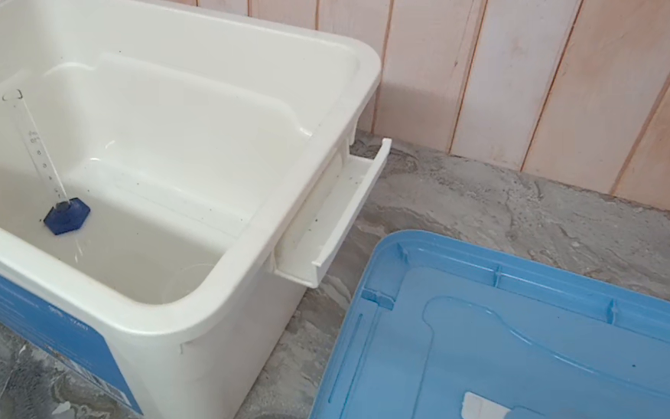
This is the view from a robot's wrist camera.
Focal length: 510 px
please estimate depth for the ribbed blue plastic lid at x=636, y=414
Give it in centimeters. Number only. 37
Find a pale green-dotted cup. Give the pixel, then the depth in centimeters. pale green-dotted cup not found
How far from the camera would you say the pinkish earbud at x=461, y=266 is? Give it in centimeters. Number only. not in view
